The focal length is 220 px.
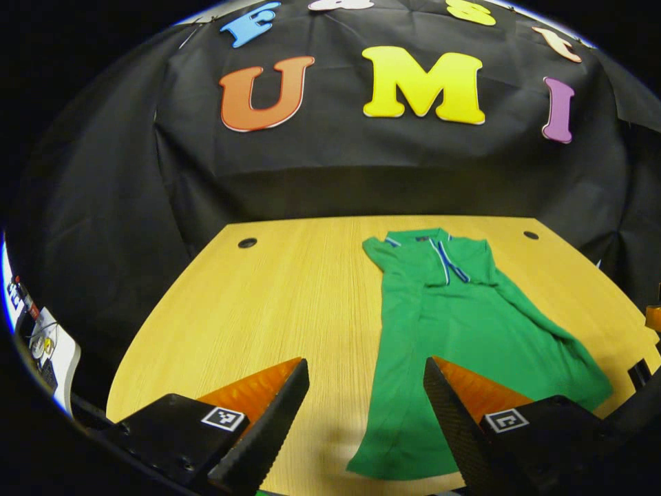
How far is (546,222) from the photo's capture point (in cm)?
43.9

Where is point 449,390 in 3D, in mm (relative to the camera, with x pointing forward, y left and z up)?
(75, -55, -82)

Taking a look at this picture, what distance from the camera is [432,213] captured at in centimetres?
56.0

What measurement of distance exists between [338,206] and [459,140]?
38.6 cm

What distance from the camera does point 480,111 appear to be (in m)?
0.356

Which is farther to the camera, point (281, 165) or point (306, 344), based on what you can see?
point (281, 165)

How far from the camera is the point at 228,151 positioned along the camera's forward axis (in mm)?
503

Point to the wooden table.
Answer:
(275, 295)

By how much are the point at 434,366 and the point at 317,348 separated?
0.547ft

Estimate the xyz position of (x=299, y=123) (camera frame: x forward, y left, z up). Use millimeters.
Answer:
(456, 91, 344)

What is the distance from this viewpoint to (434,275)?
32.0 centimetres

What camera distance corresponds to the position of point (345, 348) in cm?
23.7

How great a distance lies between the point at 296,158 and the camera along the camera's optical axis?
20.14 inches

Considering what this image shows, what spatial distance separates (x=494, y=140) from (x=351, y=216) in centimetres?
48.2

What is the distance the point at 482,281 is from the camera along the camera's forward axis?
0.927 feet

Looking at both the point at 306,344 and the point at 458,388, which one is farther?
the point at 306,344

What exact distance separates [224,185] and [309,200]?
0.263 metres

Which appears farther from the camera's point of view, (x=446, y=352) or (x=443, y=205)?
(x=443, y=205)
